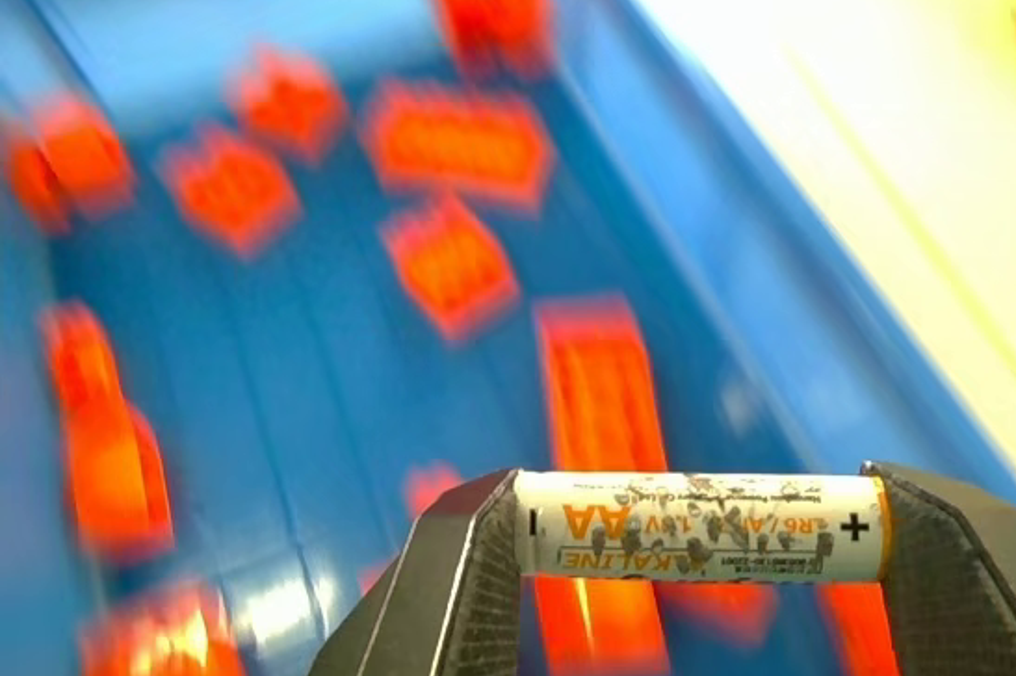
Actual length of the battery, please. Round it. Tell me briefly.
Around 5 cm, longest side.
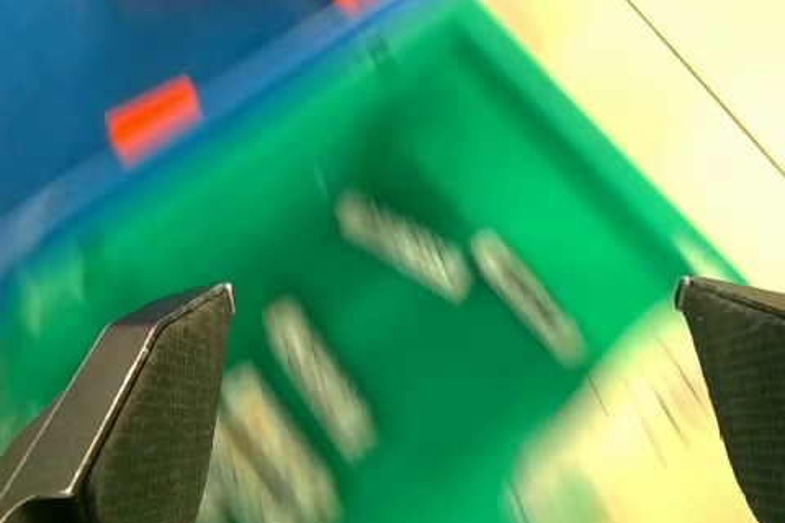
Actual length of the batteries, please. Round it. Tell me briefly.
Around 5 cm, longest side.
